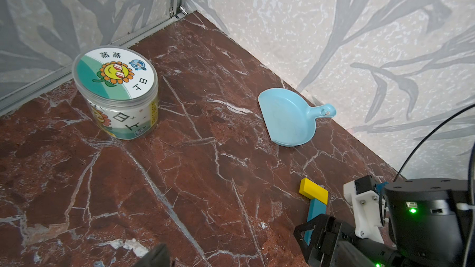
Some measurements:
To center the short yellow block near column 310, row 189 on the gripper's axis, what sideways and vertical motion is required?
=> right 4.7 in / down 5.5 in
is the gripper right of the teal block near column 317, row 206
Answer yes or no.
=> no
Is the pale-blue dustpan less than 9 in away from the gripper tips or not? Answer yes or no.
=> no
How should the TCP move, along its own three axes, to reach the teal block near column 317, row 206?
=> right 5.1 in / down 6.4 in / forward 8.0 in
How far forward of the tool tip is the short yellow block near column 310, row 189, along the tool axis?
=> 8.9 in
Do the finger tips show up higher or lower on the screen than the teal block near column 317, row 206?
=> lower
